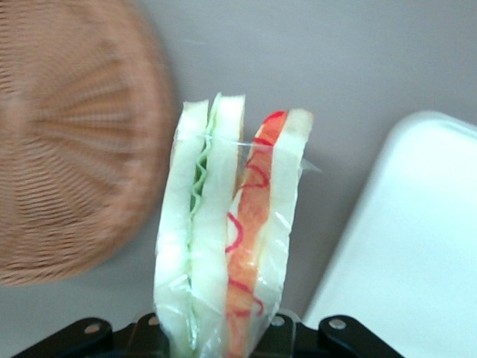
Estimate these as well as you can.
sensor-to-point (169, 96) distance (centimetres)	31.5
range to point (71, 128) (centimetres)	31.8
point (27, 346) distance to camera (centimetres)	39.4
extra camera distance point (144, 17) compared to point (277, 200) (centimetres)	18.8
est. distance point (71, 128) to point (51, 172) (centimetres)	4.8
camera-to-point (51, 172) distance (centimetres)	32.9
